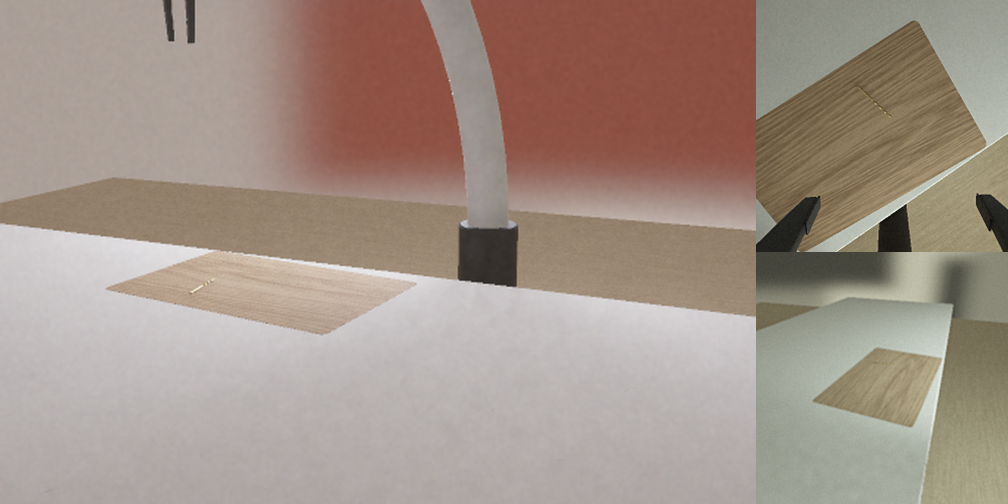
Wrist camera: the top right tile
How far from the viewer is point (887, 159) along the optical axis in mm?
475

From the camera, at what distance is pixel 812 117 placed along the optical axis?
46.1 centimetres

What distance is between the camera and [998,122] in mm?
458

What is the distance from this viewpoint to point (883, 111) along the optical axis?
0.46m

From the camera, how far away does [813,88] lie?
1.481ft

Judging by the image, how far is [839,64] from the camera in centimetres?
44.3

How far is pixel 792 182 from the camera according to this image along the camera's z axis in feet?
1.59

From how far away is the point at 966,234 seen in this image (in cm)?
149.4

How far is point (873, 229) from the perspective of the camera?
1494 millimetres
